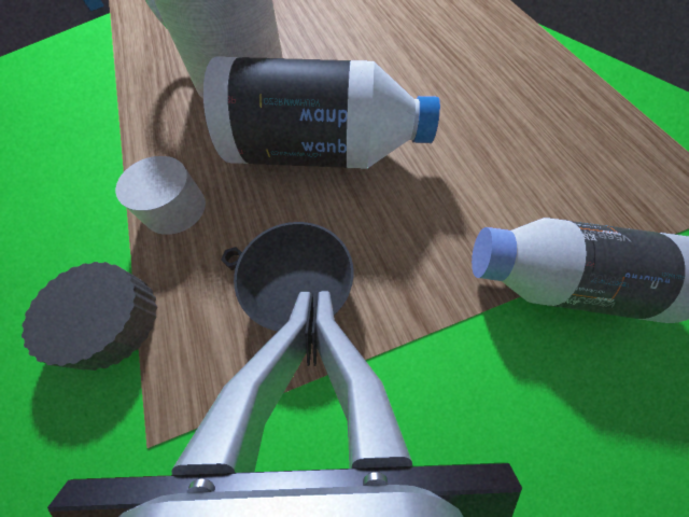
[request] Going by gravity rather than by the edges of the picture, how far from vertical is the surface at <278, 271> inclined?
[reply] about 90 deg
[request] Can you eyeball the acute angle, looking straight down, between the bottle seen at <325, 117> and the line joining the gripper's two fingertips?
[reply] about 5 deg
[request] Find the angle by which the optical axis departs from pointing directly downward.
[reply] about 26 deg
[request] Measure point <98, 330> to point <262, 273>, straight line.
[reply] about 9.0 cm
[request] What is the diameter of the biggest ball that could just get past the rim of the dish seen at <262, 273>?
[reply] about 6.6 cm
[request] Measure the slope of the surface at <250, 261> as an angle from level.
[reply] about 72 deg
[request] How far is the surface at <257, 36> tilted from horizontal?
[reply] about 90 deg
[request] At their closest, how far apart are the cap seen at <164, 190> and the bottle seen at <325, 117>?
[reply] about 2.3 cm
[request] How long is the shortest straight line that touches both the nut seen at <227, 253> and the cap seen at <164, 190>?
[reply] about 3.7 cm
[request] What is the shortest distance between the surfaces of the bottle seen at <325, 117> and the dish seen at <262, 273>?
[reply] about 4.8 cm
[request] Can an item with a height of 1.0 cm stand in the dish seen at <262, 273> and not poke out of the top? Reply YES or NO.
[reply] YES
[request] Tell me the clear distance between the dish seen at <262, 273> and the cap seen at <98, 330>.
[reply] about 5.5 cm
